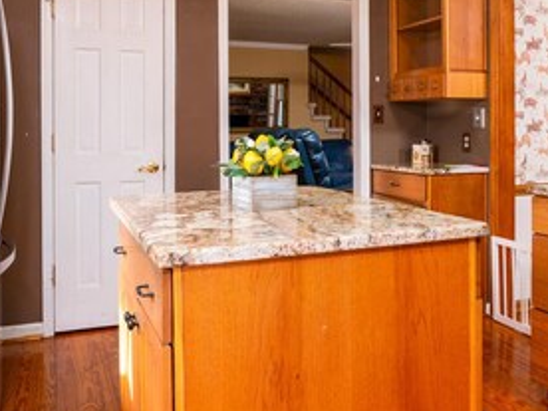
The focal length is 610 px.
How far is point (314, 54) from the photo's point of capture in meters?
10.2

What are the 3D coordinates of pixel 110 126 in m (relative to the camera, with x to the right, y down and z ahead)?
(-0.96, -0.48, 3.59)

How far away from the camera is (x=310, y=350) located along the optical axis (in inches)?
56.9

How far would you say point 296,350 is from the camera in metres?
1.43

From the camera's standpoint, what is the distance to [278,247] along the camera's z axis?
4.48 feet

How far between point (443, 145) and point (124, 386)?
2884 mm

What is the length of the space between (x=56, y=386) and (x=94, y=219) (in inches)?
39.8

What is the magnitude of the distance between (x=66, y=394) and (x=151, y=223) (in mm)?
1562

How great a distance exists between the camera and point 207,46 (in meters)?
3.75

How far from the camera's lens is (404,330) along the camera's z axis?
1525 mm

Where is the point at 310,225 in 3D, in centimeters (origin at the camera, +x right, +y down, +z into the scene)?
(10, 5, 158)

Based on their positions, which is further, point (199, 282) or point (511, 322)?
point (511, 322)

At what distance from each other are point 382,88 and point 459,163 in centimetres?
75

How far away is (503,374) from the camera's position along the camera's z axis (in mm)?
2993

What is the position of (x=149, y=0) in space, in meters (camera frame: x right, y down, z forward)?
(-0.75, -1.24, 3.60)

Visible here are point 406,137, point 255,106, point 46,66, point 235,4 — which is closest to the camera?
point 46,66

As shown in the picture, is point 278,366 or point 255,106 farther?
point 255,106

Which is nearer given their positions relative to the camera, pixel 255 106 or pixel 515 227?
pixel 515 227

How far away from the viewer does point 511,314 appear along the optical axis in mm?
3648

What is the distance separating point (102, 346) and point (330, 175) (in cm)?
324

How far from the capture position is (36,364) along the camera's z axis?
10.5 feet

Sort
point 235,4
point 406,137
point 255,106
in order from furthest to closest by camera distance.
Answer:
point 255,106, point 235,4, point 406,137

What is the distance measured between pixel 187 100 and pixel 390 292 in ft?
8.31
